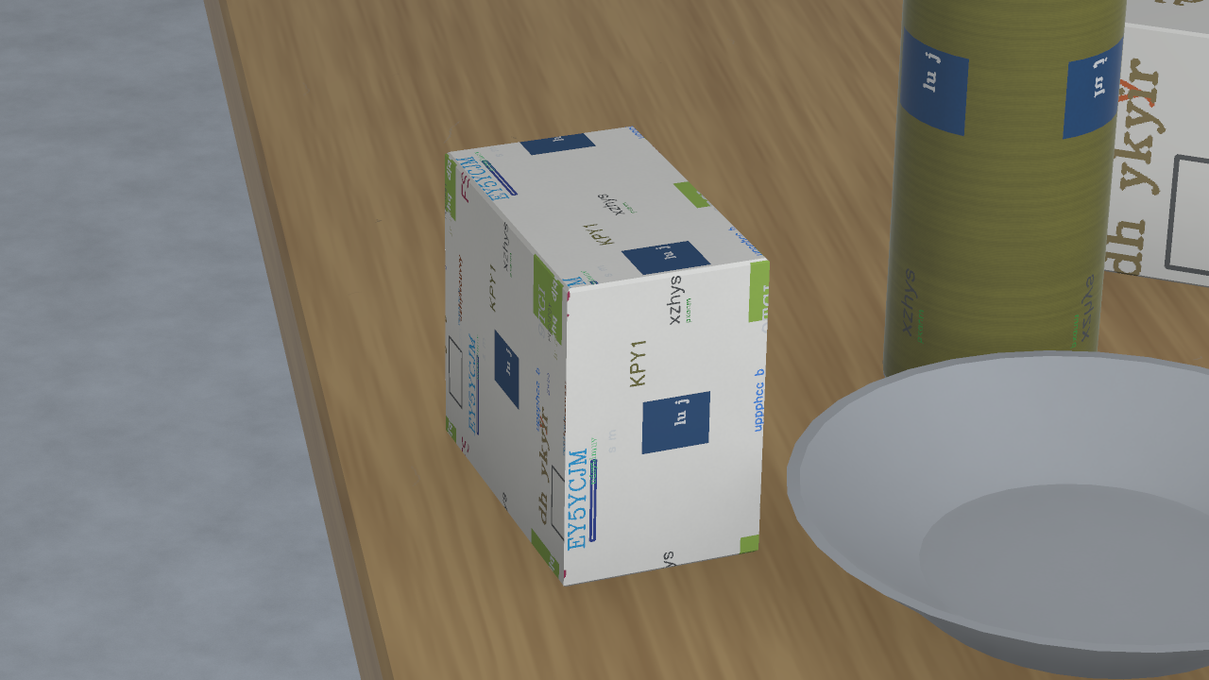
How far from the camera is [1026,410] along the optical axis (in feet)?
2.90

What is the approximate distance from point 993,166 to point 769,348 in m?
0.10

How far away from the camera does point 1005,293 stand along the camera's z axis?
88.5cm

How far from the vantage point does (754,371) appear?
827 mm

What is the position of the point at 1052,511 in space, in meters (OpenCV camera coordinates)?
(0.105, 0.040, 0.861)

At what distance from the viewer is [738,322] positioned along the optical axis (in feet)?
2.69

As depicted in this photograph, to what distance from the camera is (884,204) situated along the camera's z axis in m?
1.03

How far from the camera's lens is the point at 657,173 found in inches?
33.74

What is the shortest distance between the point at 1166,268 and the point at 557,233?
0.734 feet

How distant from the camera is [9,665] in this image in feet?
7.40

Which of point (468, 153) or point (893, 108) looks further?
point (893, 108)

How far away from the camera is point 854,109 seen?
1087 mm

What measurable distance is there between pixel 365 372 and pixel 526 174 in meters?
0.10

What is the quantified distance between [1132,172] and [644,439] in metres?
0.21

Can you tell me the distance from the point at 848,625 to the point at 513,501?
0.290ft

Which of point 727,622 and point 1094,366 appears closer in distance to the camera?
point 727,622

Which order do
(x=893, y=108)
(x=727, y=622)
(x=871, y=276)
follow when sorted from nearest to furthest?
(x=727, y=622) → (x=871, y=276) → (x=893, y=108)

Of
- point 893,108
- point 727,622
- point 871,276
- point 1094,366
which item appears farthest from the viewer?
point 893,108

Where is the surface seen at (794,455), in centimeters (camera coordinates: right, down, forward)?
(4.4, 2.6, 84.2)

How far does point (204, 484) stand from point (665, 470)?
166.2 cm

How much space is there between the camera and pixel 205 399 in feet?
8.46

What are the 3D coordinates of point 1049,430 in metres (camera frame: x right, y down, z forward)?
(0.107, 0.022, 0.881)
